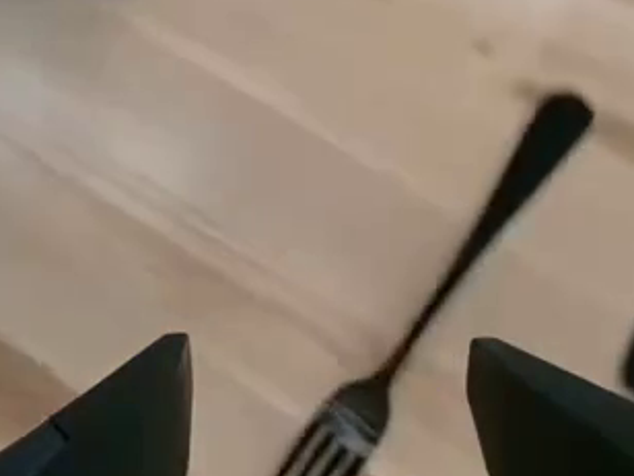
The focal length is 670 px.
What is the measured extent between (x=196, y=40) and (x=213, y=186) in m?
0.058

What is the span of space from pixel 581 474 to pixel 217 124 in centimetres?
20.2

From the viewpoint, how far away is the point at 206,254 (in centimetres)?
25.1

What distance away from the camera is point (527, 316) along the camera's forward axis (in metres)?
0.224

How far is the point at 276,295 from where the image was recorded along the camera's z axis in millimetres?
244

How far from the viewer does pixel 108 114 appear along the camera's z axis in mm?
264

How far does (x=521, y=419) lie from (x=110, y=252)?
204mm

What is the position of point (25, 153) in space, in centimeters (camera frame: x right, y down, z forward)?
(-12.1, -3.5, 27.1)

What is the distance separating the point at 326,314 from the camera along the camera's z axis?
0.239 meters

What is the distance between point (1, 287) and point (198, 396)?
0.098m

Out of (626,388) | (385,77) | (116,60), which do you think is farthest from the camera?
(116,60)

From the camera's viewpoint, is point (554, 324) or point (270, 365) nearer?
point (554, 324)

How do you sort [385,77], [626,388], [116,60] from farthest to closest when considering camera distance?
[116,60]
[385,77]
[626,388]

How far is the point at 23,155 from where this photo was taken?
0.272 metres

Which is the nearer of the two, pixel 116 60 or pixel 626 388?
pixel 626 388

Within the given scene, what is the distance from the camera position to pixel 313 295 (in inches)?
9.47

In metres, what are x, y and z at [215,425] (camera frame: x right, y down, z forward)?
(-0.038, 0.070, 0.246)

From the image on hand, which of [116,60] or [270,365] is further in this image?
[116,60]

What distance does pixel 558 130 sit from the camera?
0.739 ft

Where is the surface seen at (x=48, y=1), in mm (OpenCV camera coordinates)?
(-112, -99, 273)

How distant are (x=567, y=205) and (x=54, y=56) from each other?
20.7 cm

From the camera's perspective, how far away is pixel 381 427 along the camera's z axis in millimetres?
233
